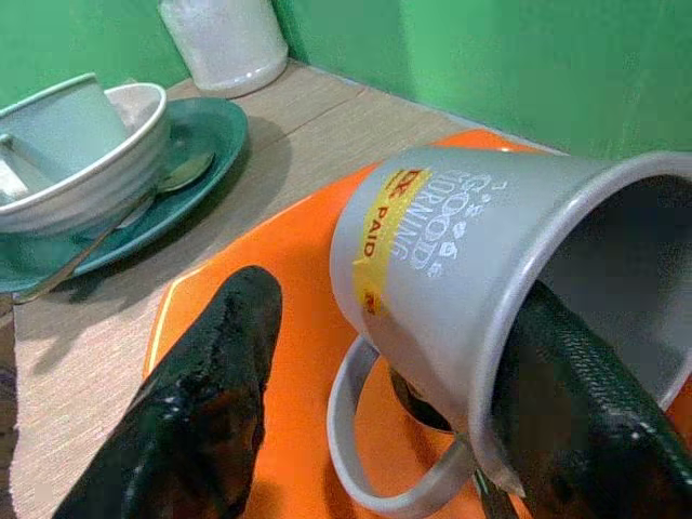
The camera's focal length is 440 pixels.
### The grey mug at column 476, row 281 — depth, in meters? A rough figure will do. Leave out the unit.
0.08

### The surface at column 338, row 74 — depth, in meters? A rough figure will do. Leave out the unit.
0.42

### The surface at column 116, row 258 — depth, in meters? A rough figure will do. Leave out the unit.
0.28

